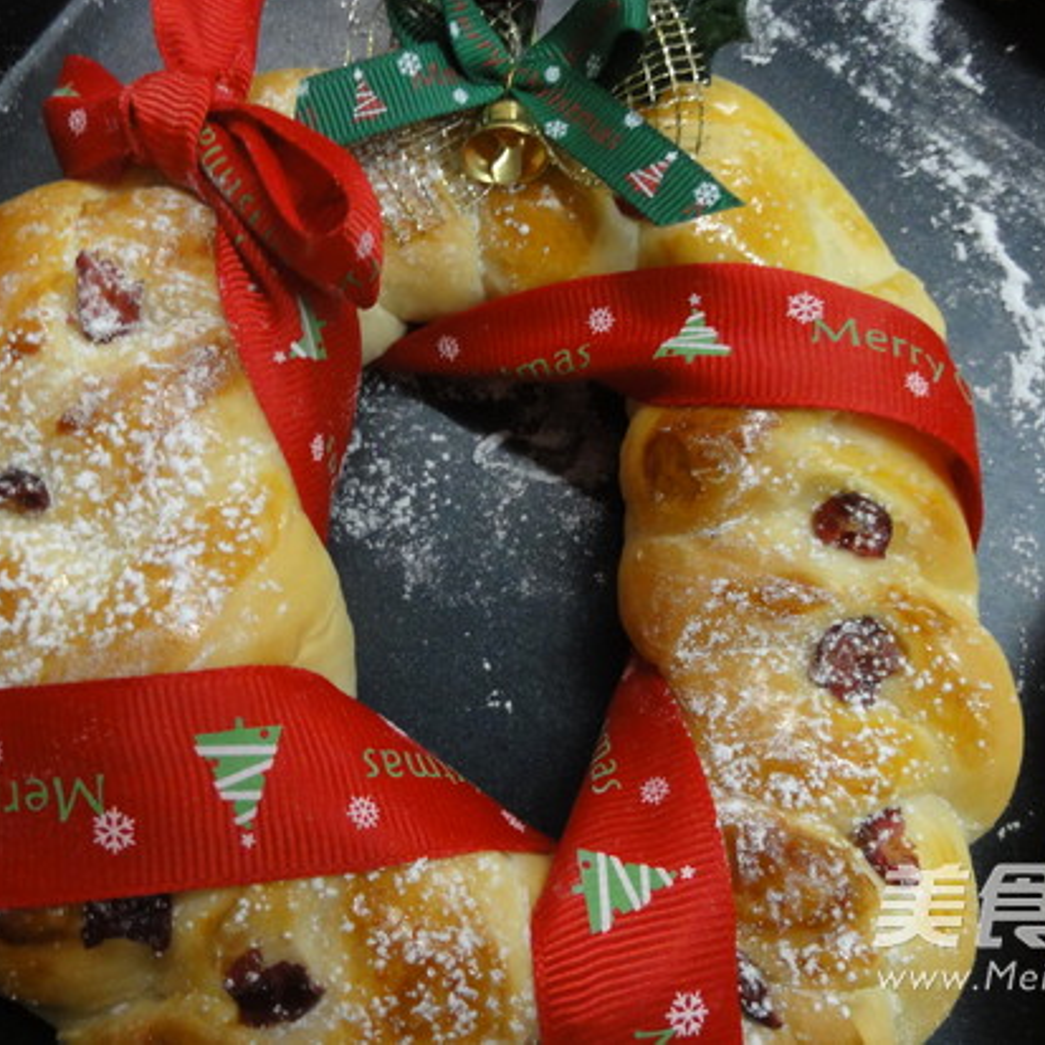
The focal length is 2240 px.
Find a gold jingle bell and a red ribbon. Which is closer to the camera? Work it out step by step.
Gold jingle bell: pixel (504, 148), depth ≈ 32.0 cm
Red ribbon: pixel (168, 788), depth ≈ 28.0 cm
Compare the depths: 28.0 < 32.0
Closer to the camera: red ribbon
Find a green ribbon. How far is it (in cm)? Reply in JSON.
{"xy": [535, 89], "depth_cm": 31.7}
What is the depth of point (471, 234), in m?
0.322
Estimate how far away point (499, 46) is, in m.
0.319
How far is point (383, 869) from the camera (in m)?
0.283
